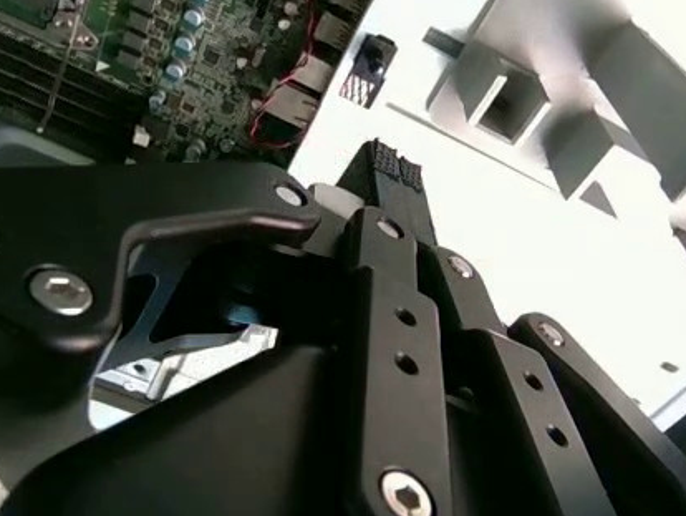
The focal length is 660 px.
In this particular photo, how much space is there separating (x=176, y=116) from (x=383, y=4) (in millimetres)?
206

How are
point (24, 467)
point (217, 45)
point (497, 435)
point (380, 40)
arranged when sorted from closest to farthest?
point (24, 467)
point (497, 435)
point (380, 40)
point (217, 45)

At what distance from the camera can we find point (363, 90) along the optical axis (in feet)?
0.61

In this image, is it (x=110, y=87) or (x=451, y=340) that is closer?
(x=451, y=340)

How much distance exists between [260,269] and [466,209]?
0.990ft

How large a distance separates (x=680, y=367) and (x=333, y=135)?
38.6 cm

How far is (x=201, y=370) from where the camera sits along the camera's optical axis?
0.26m

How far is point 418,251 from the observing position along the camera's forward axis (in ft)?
0.45

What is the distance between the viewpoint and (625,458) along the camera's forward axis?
0.349 feet

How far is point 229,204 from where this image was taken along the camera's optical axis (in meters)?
0.11

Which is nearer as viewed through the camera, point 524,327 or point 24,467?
point 24,467

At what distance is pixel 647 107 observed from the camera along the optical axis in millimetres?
284

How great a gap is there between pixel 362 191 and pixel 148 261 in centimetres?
7.3

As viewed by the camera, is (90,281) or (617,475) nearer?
(90,281)

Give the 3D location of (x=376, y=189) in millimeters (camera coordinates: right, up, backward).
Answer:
(8, 15, -150)

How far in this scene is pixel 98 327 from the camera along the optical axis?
0.237 ft

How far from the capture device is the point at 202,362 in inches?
10.09

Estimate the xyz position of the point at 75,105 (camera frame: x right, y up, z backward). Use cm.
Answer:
(-14.2, 8.0, -35.0)

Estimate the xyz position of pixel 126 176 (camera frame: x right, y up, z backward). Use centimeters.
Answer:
(-3.3, 1.2, -9.9)

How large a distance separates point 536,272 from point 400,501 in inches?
14.90

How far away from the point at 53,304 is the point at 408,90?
31.2cm

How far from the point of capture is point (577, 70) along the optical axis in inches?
13.71

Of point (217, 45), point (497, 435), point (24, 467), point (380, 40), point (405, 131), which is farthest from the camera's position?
point (405, 131)
